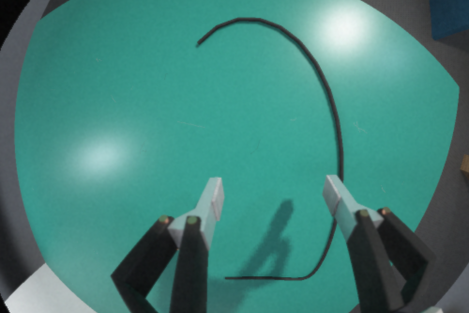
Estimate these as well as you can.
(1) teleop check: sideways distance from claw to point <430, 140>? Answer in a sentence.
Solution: Measured sideways from the fingers, the position of point <430, 140> is 7.3 inches right.
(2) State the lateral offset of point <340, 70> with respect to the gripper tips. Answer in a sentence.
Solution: The side offset from the fingertips to point <340, 70> works out to 2.4 inches right.
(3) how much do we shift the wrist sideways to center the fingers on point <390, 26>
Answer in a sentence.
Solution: Measured left/right from the fingertips, point <390, 26> sits 5.1 inches right.
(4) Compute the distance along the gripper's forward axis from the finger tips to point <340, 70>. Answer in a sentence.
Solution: Measured along the approach axis, the fingertips are short of point <340, 70> by 2.4 inches.
